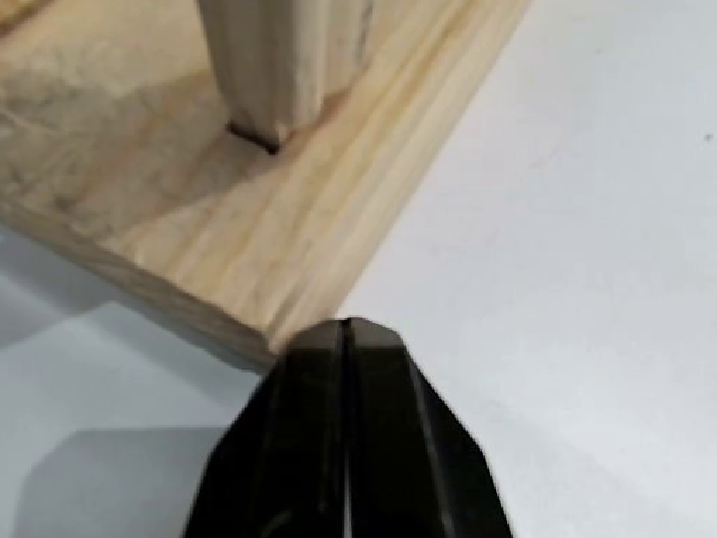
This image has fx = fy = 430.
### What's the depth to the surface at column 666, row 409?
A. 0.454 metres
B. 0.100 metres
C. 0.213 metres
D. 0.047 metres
B

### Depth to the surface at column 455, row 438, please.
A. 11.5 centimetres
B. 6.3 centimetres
B

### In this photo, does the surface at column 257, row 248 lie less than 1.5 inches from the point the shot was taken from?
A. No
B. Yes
A

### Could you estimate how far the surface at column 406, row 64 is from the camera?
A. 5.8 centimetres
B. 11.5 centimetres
B

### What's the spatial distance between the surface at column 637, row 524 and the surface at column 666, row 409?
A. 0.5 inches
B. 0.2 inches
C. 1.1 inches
C

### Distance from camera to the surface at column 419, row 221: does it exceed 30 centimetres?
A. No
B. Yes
A

